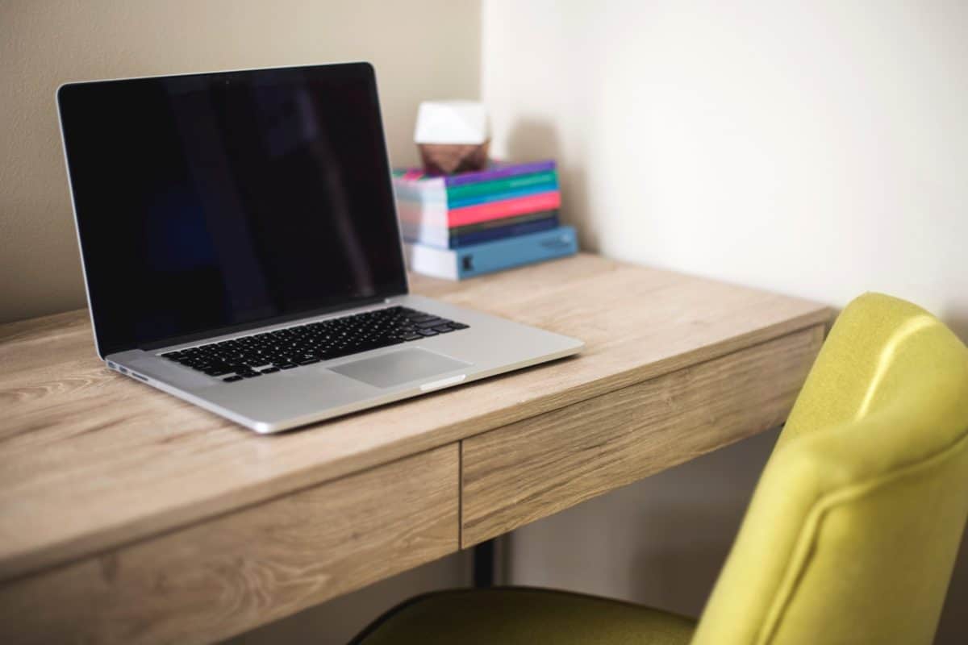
**Tell me: the purple book at pixel (483,173) or the laptop keyboard, which is nearer the camera?**
The laptop keyboard

**Judging from the image, how far is the laptop at pixel (262,248) from the laptop keyboard at pixel (313,341)?**
11 cm

**Measure the straight-line distance from the point at (776,405) to the purple book at pixel (483,173).**
39 cm

